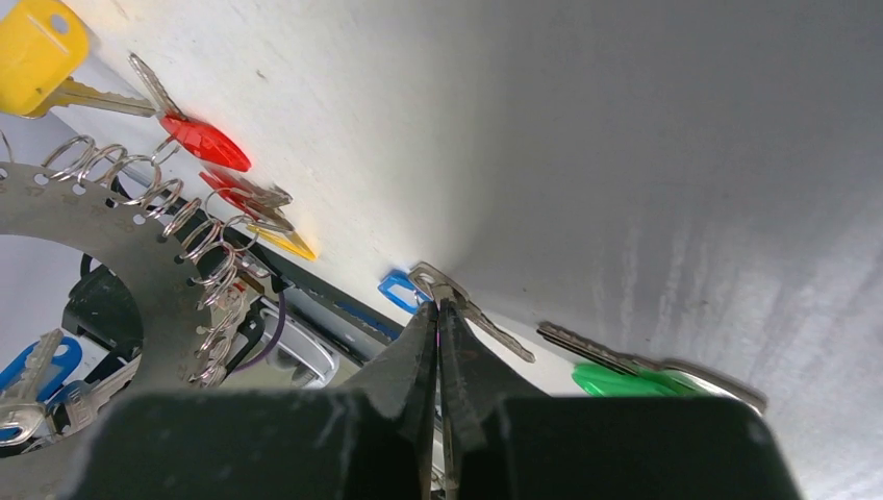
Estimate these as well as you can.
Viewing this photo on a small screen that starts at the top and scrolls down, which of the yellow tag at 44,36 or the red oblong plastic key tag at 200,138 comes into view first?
the yellow tag
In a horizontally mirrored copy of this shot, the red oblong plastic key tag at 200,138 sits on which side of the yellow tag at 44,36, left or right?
left
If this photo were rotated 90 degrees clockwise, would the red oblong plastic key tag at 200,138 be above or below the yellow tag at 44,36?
below
